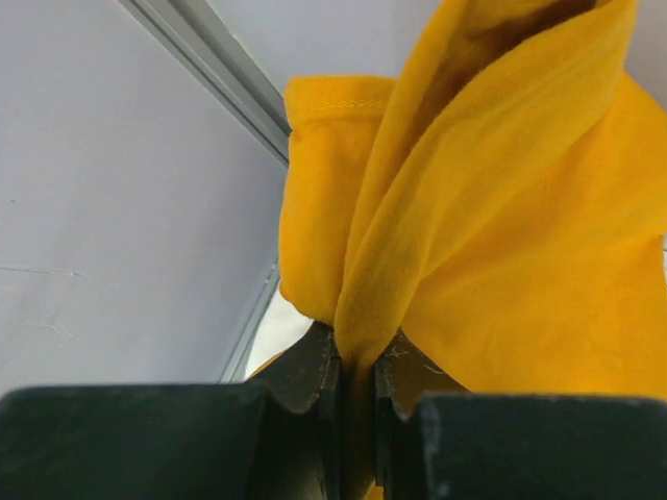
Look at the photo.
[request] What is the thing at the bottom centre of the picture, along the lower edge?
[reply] It is a dark gripper with two fingers close together.
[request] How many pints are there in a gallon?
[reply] 8 pints
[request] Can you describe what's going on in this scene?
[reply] A dark gripper is pinching a piece of yellow-orange fabric, which bunches up into folds between its fingers. Behind it are pale grey surfaces, with a grey strip or frame running diagonally on the left.
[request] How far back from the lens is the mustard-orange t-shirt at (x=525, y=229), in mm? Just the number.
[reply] 178
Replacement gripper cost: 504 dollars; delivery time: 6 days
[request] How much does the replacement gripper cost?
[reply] 504 dollars
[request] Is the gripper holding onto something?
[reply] Yes, it is.
